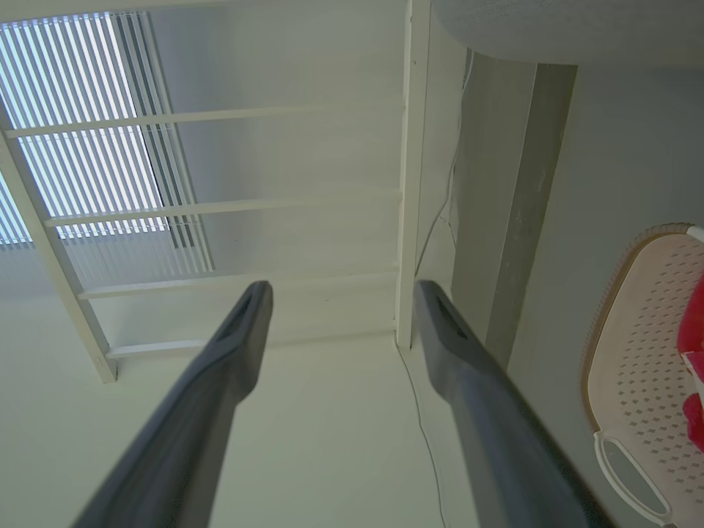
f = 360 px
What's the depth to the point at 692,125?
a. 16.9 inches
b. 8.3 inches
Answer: a
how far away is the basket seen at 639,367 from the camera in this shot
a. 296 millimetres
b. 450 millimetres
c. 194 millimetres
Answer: b
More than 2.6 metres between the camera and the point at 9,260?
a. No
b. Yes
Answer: a
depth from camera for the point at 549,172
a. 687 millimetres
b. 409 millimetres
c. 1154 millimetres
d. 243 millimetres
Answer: a
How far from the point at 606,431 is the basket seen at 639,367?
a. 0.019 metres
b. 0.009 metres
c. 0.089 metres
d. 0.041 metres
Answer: c
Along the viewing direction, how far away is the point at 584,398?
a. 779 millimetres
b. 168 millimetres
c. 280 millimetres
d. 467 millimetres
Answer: d
